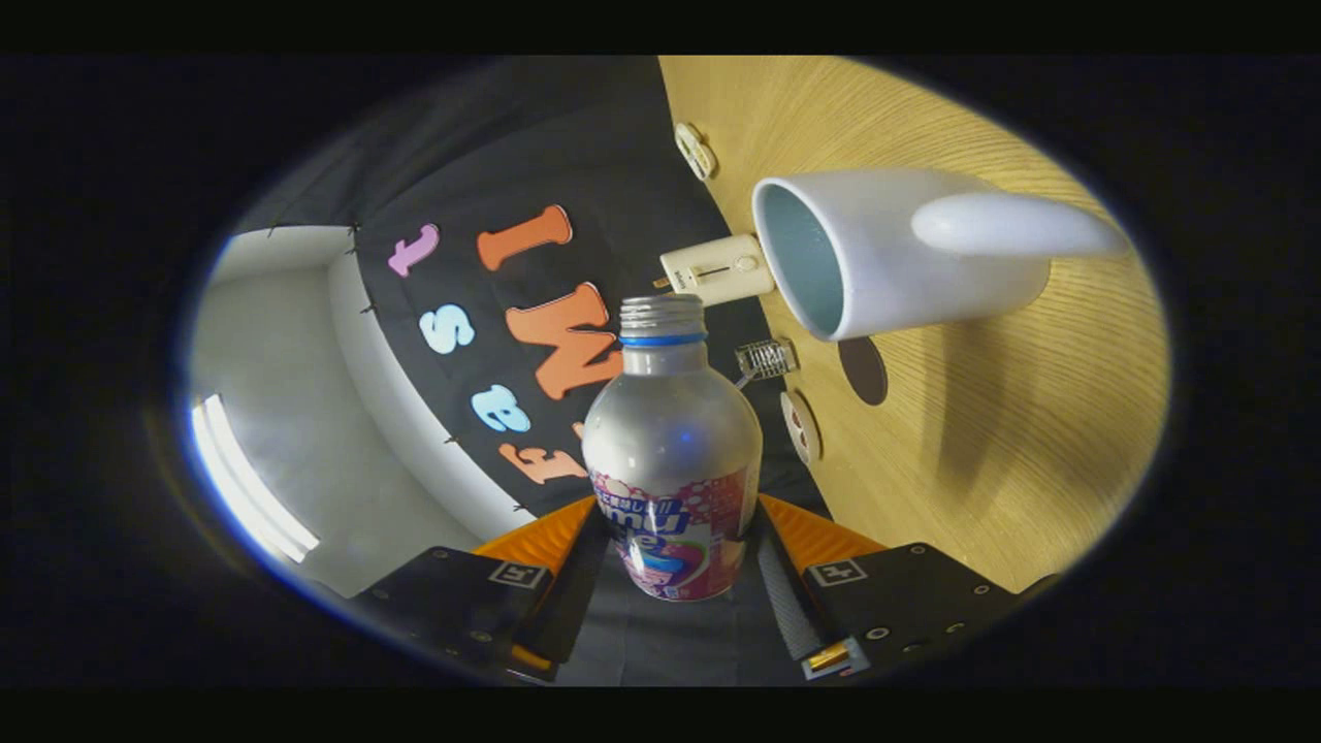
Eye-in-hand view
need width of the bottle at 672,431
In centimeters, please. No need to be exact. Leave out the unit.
6
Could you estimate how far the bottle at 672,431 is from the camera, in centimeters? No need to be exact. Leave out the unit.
10
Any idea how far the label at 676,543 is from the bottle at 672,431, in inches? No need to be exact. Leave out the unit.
2
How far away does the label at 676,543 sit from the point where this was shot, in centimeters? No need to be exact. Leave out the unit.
11
